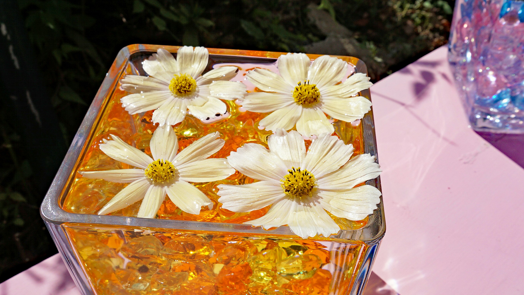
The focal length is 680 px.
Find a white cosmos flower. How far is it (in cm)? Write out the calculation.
Position in the image: (302, 183)
Edge pixels: (217, 186), (380, 193)
Size in pixels = √((380 - 217)² + (193 - 186)²) = 163 px
Physical size ≈ 6.1 cm
Depth = focal length · physical size / size in pixels = 680 · 6.1 / 163 = 25.4 cm
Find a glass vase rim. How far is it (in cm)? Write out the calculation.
Position in the image: (217, 227)
Edge pixels: (66, 156), (377, 159)
Size in pixels = √((377 - 66)² + (159 - 156)²) = 311 px
Physical size ≈ 11.7 cm
Depth = focal length · physical size / size in pixels = 680 · 11.7 / 311 = 25.6 cm
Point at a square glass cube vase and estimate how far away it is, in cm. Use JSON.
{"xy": [206, 258], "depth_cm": 26.0}
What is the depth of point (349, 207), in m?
0.253
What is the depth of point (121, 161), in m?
0.267
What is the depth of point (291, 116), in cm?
29.0
